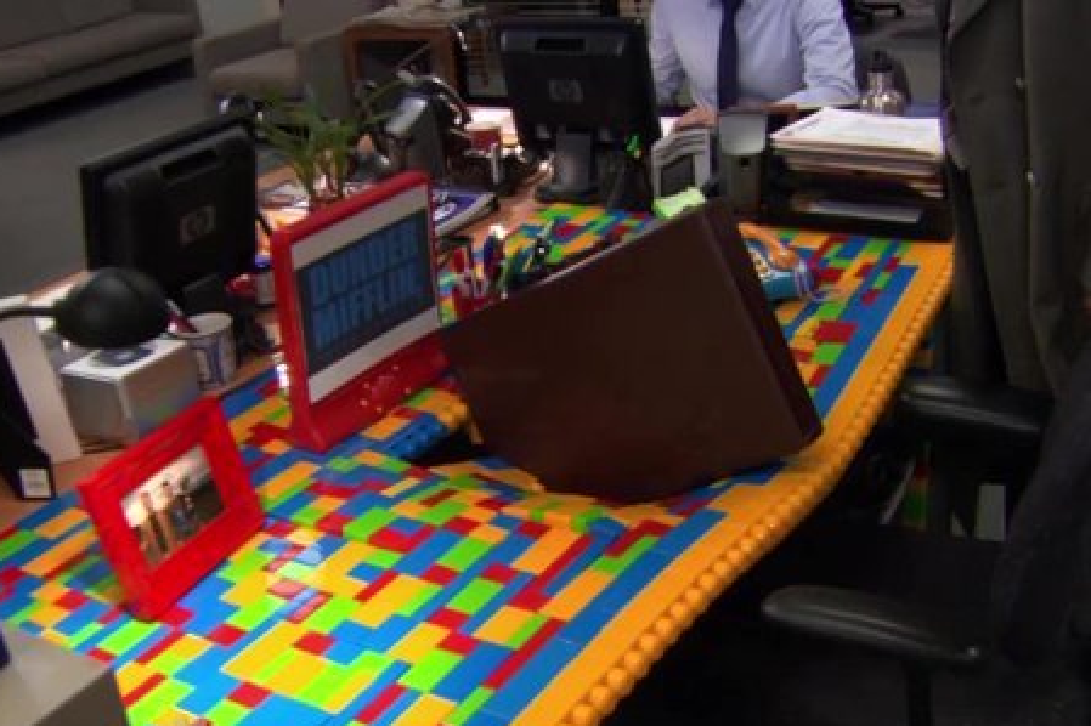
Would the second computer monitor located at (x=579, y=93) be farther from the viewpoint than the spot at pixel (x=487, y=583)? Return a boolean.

true

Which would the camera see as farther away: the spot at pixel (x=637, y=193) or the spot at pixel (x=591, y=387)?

spot at pixel (x=637, y=193)

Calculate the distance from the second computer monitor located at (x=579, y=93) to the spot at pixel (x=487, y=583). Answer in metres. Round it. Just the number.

1.6

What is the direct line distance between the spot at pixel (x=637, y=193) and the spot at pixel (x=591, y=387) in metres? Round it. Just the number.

1.1

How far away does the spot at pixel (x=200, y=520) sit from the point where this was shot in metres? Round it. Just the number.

2.8

